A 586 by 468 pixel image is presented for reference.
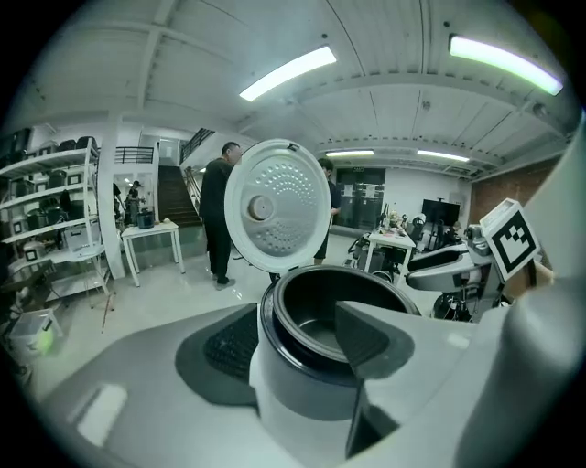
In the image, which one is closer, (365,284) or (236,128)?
(365,284)

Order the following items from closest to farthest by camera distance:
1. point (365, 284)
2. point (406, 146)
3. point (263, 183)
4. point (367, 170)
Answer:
1. point (263, 183)
2. point (365, 284)
3. point (406, 146)
4. point (367, 170)

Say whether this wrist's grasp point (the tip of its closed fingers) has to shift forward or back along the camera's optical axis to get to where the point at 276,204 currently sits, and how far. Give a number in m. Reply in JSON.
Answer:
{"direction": "forward", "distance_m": 0.146}

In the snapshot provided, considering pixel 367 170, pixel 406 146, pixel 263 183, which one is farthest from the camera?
pixel 367 170

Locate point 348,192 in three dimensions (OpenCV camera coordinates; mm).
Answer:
(1989, -1603, 4774)

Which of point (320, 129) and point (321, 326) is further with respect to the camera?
point (320, 129)

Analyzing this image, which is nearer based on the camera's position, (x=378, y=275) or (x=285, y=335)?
(x=285, y=335)

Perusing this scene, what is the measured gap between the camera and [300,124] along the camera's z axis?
2.466 m

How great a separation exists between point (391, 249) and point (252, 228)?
257.4cm

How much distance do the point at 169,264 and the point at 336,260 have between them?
3.229 meters

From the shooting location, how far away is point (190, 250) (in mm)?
2500

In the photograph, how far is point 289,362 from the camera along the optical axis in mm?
113

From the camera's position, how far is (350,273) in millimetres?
297

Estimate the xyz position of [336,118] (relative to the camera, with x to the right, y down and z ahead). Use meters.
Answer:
(0.814, -2.278, 2.134)

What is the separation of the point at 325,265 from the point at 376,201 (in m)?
5.007

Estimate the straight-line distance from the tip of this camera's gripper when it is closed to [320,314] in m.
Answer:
0.247

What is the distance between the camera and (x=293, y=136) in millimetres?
3042

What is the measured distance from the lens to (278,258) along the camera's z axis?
0.277 m

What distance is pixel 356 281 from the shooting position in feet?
0.949

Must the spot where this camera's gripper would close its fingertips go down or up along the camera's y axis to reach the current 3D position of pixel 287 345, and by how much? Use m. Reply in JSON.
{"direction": "down", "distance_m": 0.070}

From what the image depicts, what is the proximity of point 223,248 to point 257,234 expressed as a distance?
1.463 meters

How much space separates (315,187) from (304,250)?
0.155 metres

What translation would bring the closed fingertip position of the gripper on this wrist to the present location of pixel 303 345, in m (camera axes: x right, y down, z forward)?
(0.002, 0.066, 0.016)

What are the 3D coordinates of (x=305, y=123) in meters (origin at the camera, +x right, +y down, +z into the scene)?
(0.230, -2.348, 2.419)

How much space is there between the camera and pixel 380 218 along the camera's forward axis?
2.368 m

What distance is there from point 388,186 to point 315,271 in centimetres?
508.1

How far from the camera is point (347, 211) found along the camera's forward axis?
16.308 feet
